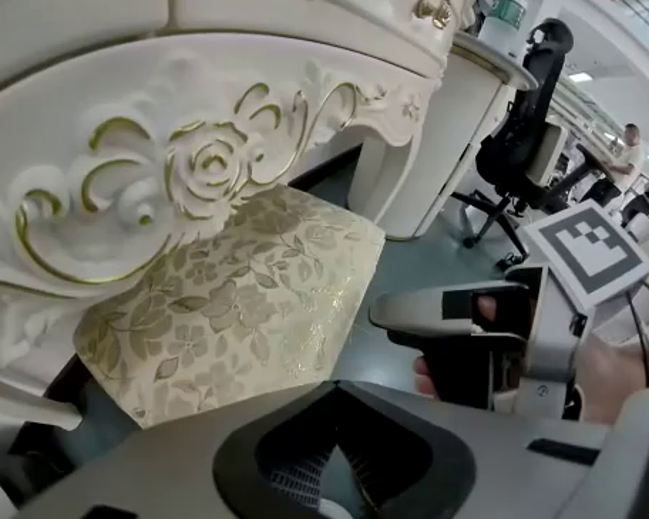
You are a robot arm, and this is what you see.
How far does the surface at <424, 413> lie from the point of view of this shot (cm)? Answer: Roughly 7.0 centimeters
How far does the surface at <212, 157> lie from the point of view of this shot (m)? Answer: Roughly 0.074 meters
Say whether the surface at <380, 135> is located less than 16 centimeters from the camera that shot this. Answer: No
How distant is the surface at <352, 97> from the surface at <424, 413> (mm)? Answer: Roughly 193 millimeters
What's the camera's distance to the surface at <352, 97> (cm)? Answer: Roughly 13.7 centimeters
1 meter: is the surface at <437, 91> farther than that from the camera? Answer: No
